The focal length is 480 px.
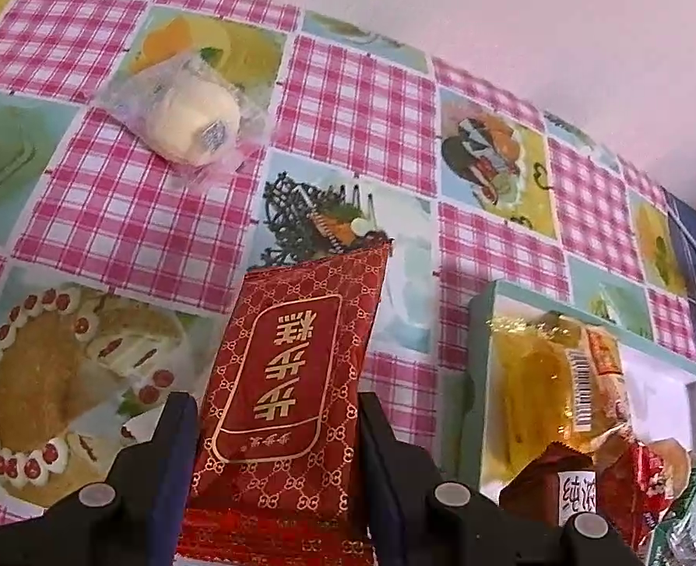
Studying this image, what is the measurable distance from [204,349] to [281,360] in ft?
0.378

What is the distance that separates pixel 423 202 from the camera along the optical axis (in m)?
0.320

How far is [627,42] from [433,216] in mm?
288

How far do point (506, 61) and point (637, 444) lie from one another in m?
0.340

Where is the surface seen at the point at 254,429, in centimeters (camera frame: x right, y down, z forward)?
(-2.1, 3.4, 10.4)

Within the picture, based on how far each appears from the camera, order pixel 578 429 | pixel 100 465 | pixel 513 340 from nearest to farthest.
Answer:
pixel 100 465, pixel 578 429, pixel 513 340

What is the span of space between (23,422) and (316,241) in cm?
18.3

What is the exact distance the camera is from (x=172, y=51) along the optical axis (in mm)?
300

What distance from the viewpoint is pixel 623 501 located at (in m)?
0.234

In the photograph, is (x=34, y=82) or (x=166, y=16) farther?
(x=166, y=16)

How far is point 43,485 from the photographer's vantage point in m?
0.163

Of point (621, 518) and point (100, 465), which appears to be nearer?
point (100, 465)

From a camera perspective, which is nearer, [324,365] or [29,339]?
[324,365]

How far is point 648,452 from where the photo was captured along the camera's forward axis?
232mm

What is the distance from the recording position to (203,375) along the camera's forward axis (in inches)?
8.47

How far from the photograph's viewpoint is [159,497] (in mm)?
73

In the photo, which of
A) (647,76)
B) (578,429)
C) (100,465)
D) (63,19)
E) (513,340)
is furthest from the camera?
(647,76)

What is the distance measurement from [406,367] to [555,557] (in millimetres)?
191

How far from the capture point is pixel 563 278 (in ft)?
1.129

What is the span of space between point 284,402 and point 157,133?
7.41 inches

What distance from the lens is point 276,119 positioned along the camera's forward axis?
0.305m

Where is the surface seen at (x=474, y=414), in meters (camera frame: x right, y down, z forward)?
(0.068, 0.068, 0.240)

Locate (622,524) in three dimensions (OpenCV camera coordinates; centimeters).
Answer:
(17.3, 14.2, 22.9)
